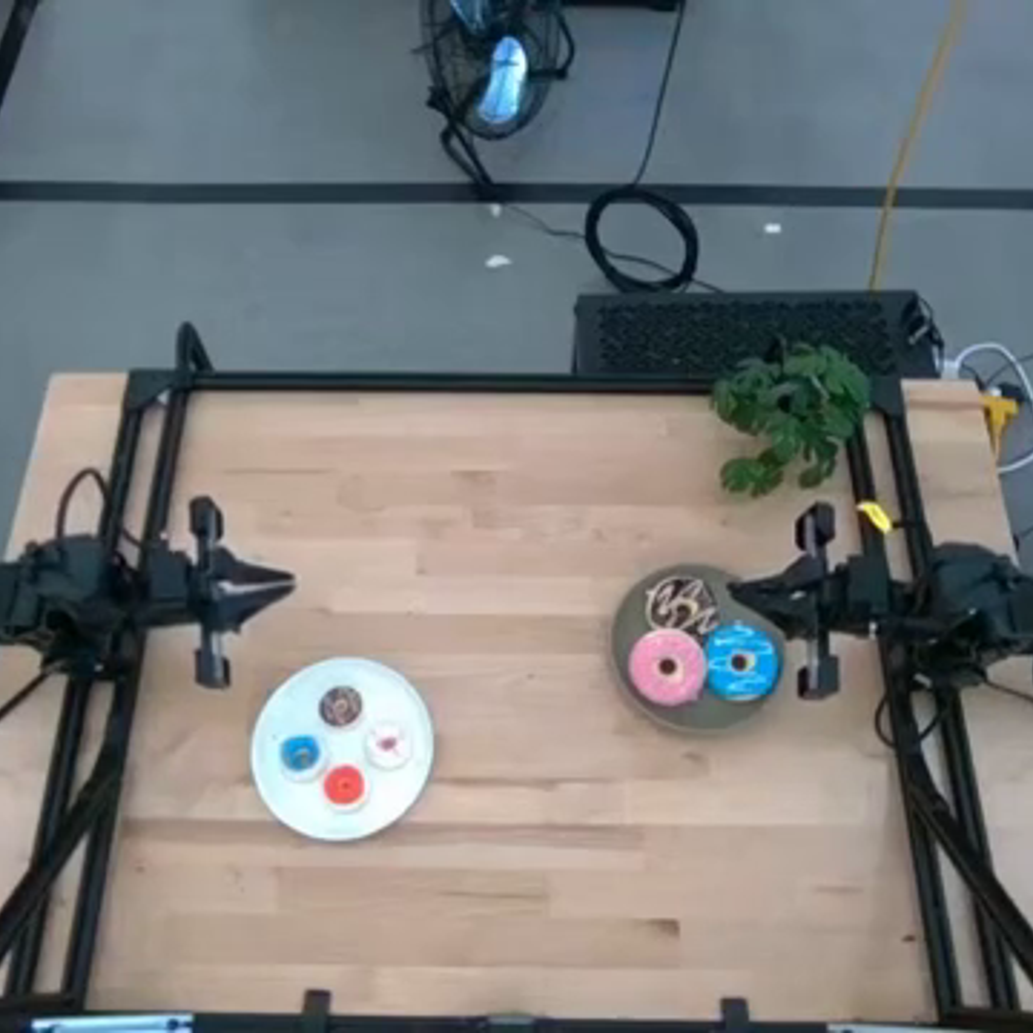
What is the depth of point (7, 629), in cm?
85.6
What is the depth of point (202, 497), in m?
0.88
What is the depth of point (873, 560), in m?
0.80
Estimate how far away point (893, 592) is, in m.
0.85
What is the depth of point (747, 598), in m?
0.86
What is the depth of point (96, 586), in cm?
80.5
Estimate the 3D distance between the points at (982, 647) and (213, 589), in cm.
72.0
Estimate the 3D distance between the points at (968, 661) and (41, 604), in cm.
88.5
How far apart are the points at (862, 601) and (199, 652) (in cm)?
59.4
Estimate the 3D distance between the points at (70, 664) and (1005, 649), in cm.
91.2
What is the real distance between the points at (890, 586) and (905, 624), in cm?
3.6
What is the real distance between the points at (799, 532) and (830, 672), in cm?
16.0
